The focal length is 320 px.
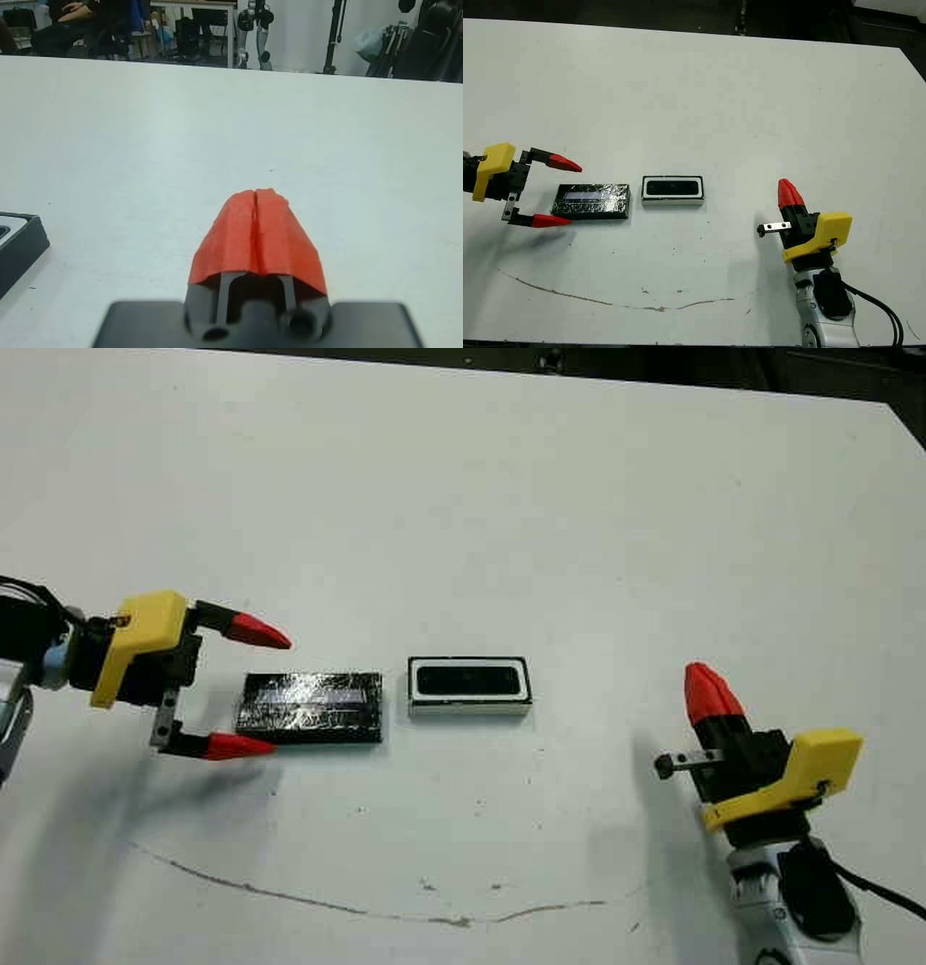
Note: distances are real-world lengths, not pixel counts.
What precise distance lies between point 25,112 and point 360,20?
2.573 meters

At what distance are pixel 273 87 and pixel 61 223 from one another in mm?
391

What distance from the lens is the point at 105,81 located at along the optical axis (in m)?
0.519

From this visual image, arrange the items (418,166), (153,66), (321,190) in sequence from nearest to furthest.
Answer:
(321,190), (418,166), (153,66)

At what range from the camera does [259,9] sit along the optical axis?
218.2cm

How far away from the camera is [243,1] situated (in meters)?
2.311

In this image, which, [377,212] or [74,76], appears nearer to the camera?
[377,212]

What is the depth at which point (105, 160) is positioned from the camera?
28.7 centimetres

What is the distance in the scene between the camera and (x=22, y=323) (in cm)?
13.6

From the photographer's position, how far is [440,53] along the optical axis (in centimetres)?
151.2

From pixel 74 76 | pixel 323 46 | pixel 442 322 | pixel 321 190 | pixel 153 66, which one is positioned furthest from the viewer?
pixel 323 46

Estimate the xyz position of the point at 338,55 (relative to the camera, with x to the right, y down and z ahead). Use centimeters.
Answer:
(82.2, -89.0, 256.7)

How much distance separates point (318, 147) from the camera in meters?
0.318

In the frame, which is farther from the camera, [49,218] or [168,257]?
[49,218]

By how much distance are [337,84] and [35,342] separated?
528mm

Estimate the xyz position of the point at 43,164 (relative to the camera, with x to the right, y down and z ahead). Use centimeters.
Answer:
(-15.4, -0.6, 27.9)

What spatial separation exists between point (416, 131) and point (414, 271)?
0.814 feet

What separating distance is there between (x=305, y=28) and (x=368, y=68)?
0.560 meters

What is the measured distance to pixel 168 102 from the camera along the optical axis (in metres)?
0.436

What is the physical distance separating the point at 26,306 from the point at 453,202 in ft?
0.904

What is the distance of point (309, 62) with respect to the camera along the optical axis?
2.661m

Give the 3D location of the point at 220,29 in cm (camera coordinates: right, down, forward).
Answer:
(-9.1, -133.6, 329.5)

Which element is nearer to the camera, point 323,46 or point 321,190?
point 321,190
